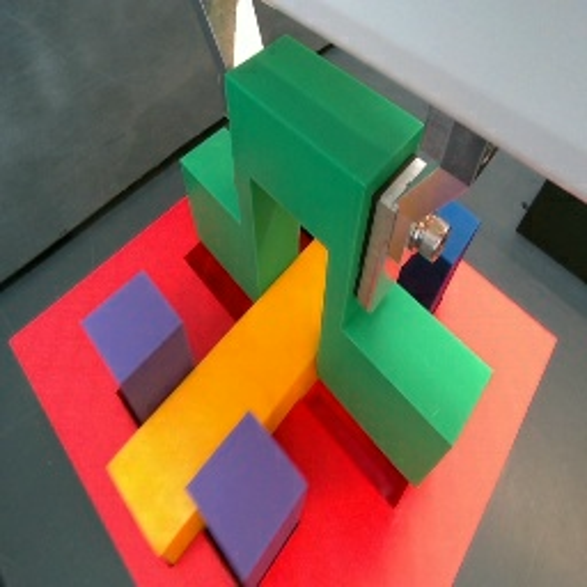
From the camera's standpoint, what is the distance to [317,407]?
205 mm

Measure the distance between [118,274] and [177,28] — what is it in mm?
214

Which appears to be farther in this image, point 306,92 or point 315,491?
point 315,491

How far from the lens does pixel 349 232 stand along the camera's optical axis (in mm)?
115

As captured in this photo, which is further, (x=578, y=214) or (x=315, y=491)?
(x=578, y=214)

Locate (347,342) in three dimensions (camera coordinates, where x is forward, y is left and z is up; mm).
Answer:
(149, -25, -15)

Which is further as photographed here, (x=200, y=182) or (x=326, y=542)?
(x=200, y=182)

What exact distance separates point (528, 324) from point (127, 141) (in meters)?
0.331

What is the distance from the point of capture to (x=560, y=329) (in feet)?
0.933

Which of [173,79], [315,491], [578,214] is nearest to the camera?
[315,491]

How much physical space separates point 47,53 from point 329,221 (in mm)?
289

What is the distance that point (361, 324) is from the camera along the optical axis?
14.9 cm

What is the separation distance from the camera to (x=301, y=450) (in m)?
0.182

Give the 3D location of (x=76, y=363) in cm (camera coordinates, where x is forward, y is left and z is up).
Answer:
(19.7, 11.6, -2.8)

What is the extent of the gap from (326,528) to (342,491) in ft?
0.050

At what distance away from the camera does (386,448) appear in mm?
168

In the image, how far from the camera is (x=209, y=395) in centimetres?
16.3

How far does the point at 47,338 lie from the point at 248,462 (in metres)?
0.148

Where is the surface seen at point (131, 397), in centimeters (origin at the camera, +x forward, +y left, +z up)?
(14.7, 6.3, -3.1)

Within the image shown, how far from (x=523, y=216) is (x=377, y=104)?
272mm

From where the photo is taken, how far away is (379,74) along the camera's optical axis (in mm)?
432

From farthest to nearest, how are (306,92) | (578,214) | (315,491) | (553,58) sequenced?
(578,214), (315,491), (306,92), (553,58)

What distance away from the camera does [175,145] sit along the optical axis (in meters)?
0.345
